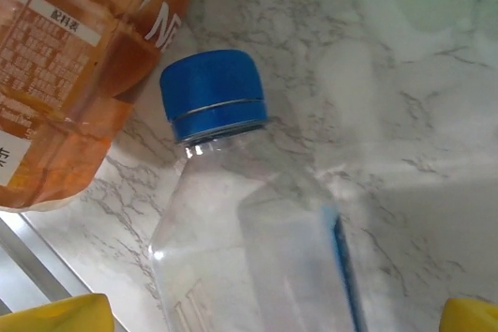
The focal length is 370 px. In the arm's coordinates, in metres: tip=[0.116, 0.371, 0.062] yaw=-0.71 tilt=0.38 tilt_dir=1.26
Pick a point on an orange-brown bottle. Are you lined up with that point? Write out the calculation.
Orange-brown bottle: pixel (59, 66)
Going straight down, the gripper lands at: (297, 255)
Error right in the image ≈ -0.056 m
Error up in the image ≈ 0.063 m
Image right, in the arm's axes = (cos(yaw), sin(yaw)) = (cos(-0.71), sin(-0.71)) = (0.758, -0.652)
Image up, in the arm's axes = (-sin(yaw), cos(yaw)) = (0.652, 0.758)
Move = error right * image right + error up * image up = -0.056 * (0.758, -0.652) + 0.063 * (0.652, 0.758) = (-0.001, 0.084) m
Goal = tip + move = (0.116, 0.371) + (-0.001, 0.084) = (0.115, 0.455) m
Distance to move = sqrt((-0.001)^2 + 0.084^2) = 0.084 m
Lined up (within 0.02 m)? 0.084 >= 0.02, so no
